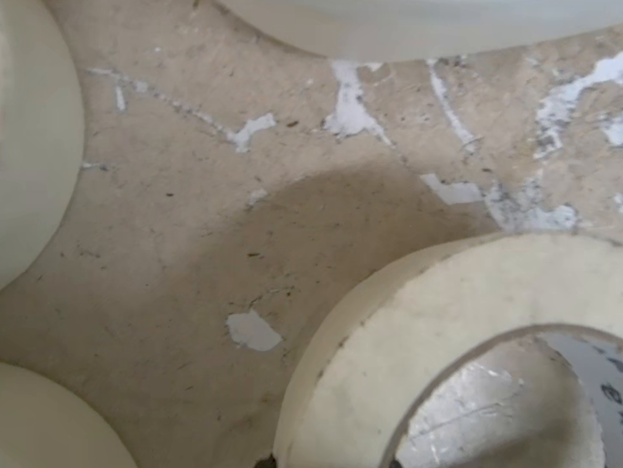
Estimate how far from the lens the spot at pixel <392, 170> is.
about 14.2 centimetres
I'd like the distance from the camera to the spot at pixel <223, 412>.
about 13.7 centimetres
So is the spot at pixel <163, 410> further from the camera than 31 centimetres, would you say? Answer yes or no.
no
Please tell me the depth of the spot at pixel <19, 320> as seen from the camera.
about 13.5 centimetres
